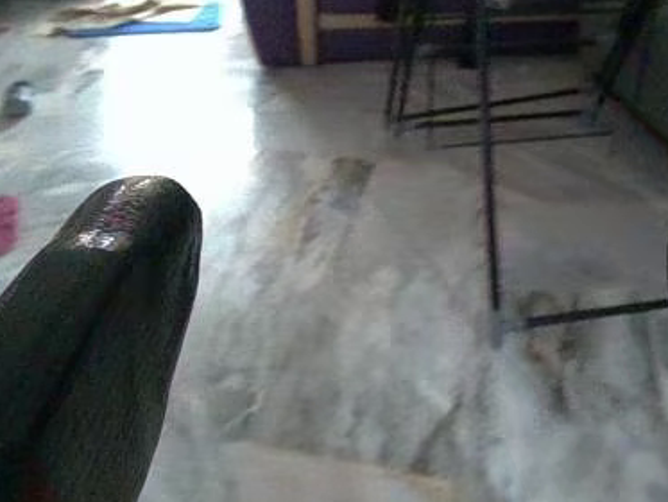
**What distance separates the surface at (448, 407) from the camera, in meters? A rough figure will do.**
1.11 m

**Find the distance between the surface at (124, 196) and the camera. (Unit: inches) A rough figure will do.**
4 in

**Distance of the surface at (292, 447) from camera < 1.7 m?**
Yes

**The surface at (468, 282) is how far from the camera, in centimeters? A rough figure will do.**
134 cm

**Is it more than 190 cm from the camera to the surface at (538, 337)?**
No

